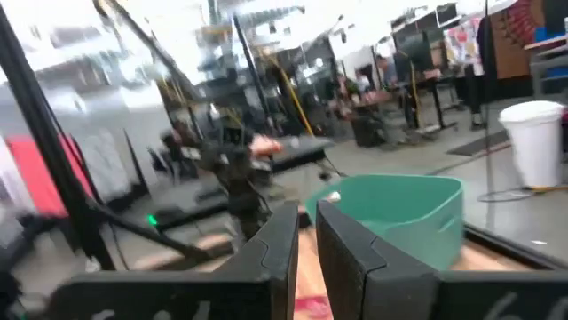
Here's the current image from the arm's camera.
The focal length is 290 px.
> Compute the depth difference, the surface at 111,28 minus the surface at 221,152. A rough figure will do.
3.1 metres
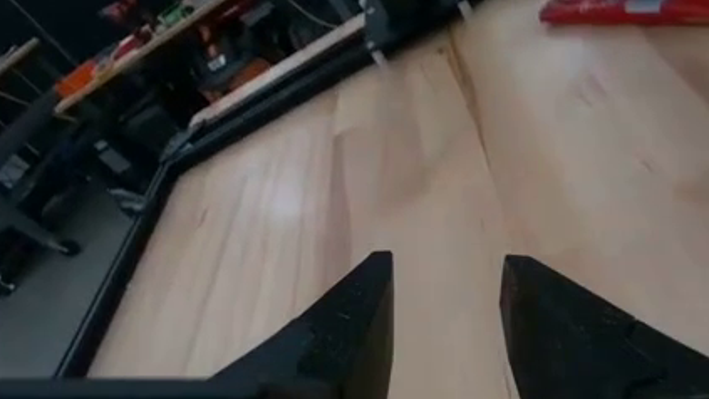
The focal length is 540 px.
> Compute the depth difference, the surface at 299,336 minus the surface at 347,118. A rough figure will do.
-0.5 metres
